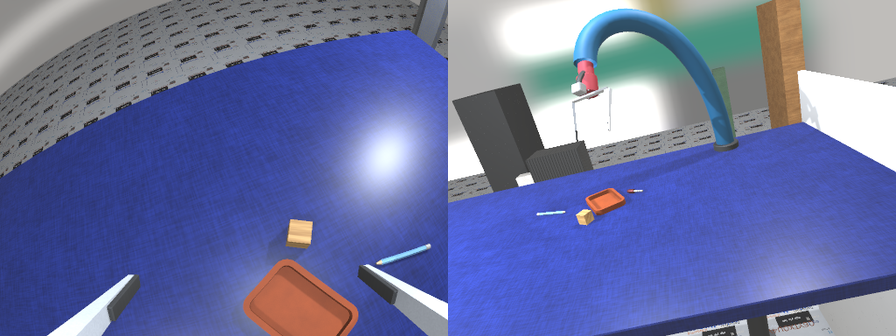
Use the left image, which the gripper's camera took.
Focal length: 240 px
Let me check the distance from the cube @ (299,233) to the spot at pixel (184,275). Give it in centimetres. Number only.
16.2
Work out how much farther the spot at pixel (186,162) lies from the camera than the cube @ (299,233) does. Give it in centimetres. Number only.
11.9
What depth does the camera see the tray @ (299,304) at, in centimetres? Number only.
25.5
